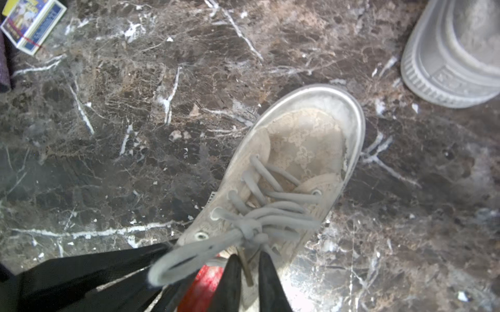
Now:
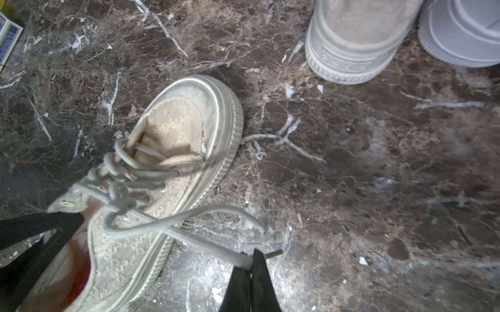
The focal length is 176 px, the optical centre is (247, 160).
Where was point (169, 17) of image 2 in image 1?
[242, 15]
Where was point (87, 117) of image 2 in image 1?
[139, 112]
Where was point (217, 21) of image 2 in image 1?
[298, 25]
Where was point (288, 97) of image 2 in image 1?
[378, 114]
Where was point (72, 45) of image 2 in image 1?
[124, 33]
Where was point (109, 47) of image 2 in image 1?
[169, 39]
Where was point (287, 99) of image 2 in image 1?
[377, 115]
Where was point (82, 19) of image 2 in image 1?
[138, 7]
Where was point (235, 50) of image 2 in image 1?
[319, 58]
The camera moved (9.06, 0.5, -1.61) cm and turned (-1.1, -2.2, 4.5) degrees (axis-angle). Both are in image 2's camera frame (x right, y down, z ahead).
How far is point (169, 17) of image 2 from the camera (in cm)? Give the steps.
Same point in image 1: (242, 15)
Lens distortion: small, but non-square pixels can throw off triangulation
Depth by eye ≈ 22.8 cm
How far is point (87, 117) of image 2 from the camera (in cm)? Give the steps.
Same point in image 1: (139, 112)
Lens distortion: small
Without the rotation = (139, 112) rotated by (1.1, 2.2, -4.5) degrees = (144, 118)
Parallax in x = 144 - 87 = 57 px
Pixels from centre = 144 - 247 = -103 px
Depth = (focal length × move right - pixels from centre × move ahead) / parallax = (176 × 9.06 - (-103) × (-1.61)) / 57 = (1594.56 - 165.83) / 57 = 1428.73 / 57 = 25.1 cm
